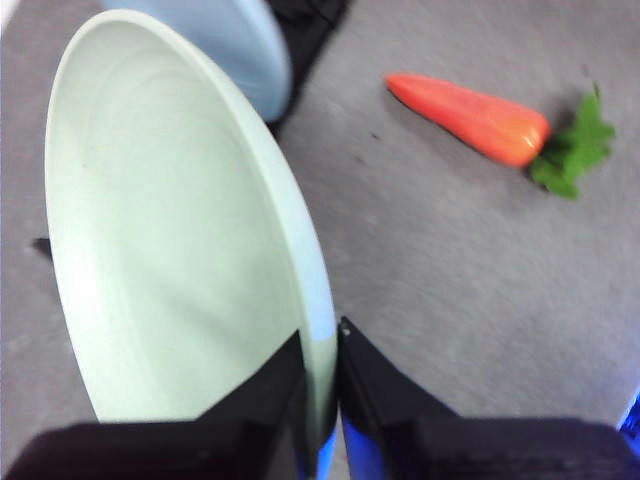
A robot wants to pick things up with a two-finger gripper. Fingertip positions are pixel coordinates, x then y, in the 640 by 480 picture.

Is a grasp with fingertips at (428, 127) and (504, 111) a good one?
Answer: No

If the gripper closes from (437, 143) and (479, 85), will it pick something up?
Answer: Yes

